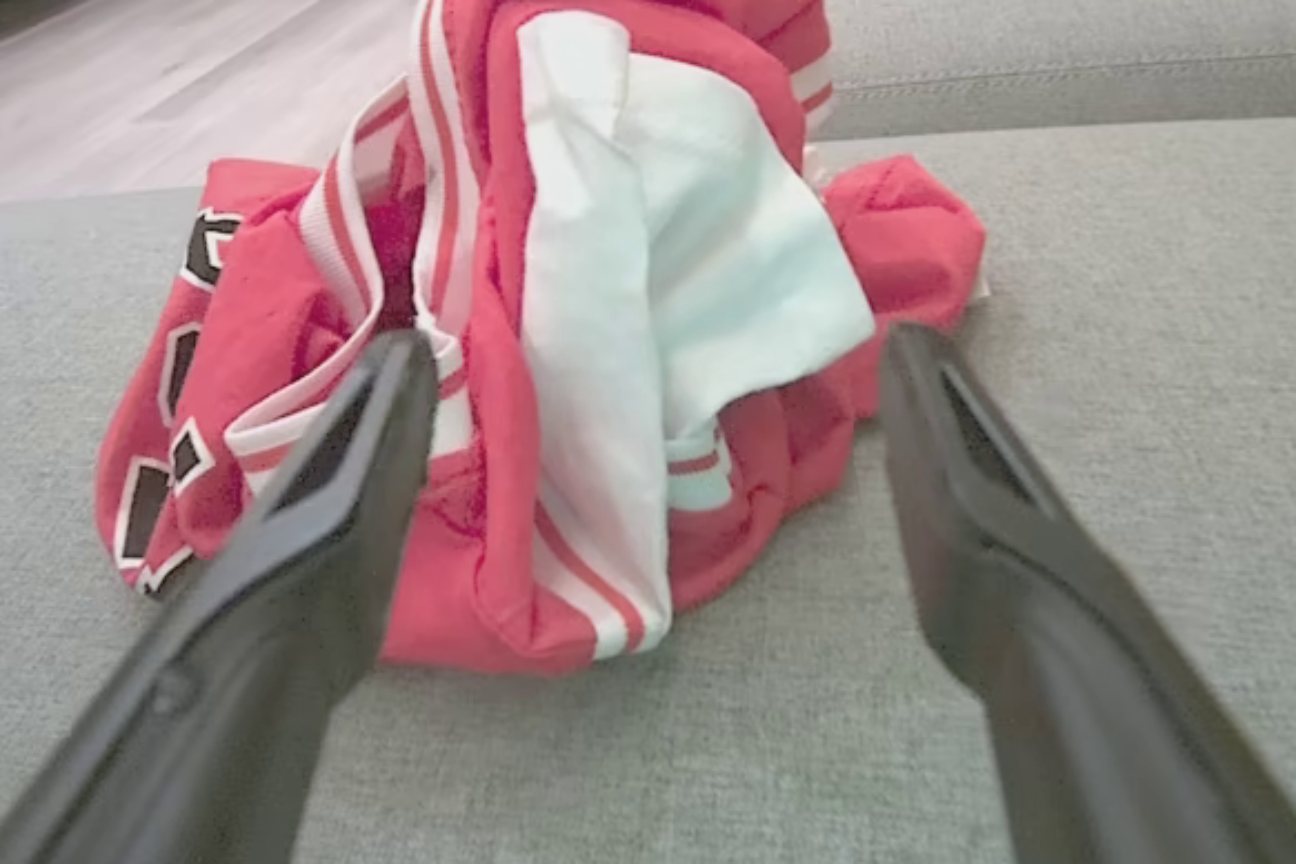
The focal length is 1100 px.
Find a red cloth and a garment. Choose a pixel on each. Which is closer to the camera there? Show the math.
Red cloth: pixel (347, 249), depth ≈ 24.1 cm
Garment: pixel (556, 212), depth ≈ 19.9 cm
Compare the depths: 19.9 < 24.1
Closer to the camera: garment
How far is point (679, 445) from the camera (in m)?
0.208
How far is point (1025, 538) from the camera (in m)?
0.080
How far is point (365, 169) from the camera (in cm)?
24.6
